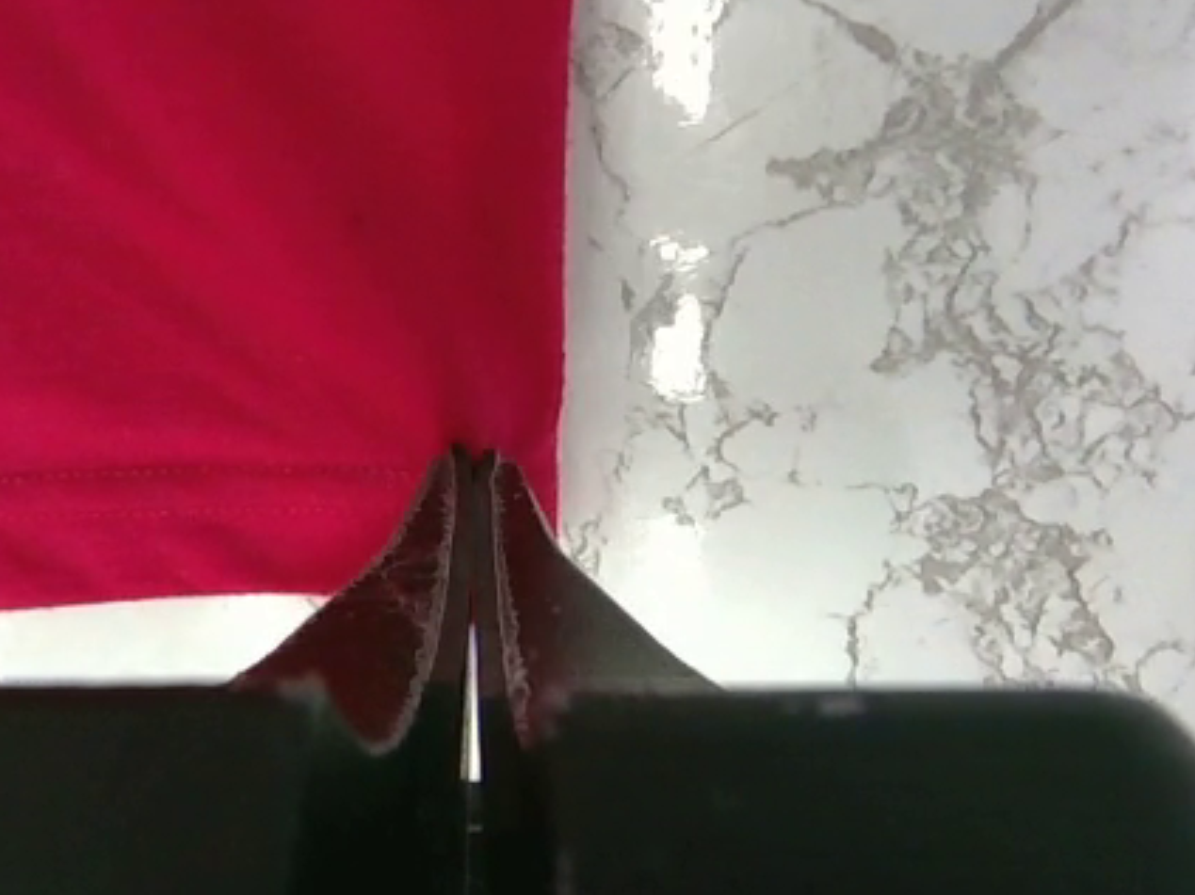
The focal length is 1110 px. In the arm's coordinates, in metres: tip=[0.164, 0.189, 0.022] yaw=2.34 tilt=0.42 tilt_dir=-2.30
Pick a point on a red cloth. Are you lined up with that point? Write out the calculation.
Red cloth: at (83, 21)
Spot straight below the gripper: (477, 447)
Offset right in the image ≈ -0.048 m
Offset up in the image ≈ 0.060 m
Image right, in the arm's axes = (cos(yaw), sin(yaw)) = (cos(2.34), sin(2.34)) = (-0.696, 0.718)
Image up, in the arm's axes = (-sin(yaw), cos(yaw)) = (-0.718, -0.696)
Move = offset right × image right + offset up × image up = -0.048 × (-0.696, 0.718) + 0.060 × (-0.718, -0.696) = (-0.010, -0.076) m
New position = tip + move = (0.164, 0.189) + (-0.010, -0.076) = (0.154, 0.113) m
Length of the move = √((-0.010)² + (-0.076)²) = 0.077 m
Lined up (within 0.02 m)? 0.077 ≥ 0.02, so no
